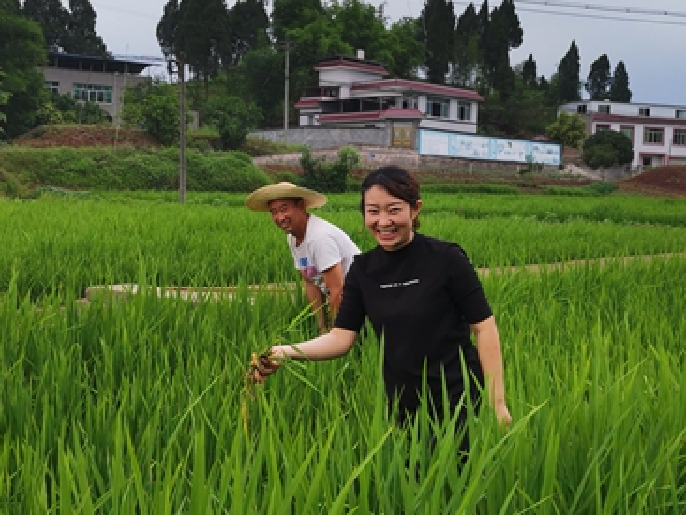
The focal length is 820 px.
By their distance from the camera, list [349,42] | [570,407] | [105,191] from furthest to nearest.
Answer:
[349,42] > [105,191] > [570,407]

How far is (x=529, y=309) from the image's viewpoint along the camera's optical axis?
145 inches

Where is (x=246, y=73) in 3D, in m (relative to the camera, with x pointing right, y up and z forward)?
(-5.14, 9.84, 43.83)

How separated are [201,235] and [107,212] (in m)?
3.12

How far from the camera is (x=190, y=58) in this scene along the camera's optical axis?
154ft

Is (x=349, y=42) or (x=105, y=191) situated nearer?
(x=105, y=191)

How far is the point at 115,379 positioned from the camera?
98.9 inches

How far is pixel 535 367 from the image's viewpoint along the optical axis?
2.17 m

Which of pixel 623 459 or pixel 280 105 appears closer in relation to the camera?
pixel 623 459

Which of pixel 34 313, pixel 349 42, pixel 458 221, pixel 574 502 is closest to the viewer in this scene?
pixel 574 502

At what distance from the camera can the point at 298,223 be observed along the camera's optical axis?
2810 millimetres

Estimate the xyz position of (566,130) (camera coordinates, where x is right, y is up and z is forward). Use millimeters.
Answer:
(12417, 7066, 44679)

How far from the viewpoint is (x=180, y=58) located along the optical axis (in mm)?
16961

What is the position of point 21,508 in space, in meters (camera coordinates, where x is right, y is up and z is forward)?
(-0.52, -0.41, 1.36)

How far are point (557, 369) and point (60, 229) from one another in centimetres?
535

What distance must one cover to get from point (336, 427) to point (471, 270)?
0.51 m

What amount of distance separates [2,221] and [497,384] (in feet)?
21.9

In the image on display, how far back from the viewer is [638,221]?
14697mm

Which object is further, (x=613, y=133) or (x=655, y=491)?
(x=613, y=133)

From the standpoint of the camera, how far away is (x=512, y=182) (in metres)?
29.7

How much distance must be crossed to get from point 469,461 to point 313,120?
1604 inches

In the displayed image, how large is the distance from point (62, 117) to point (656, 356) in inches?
1338

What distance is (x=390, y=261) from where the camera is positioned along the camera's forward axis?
1923 millimetres
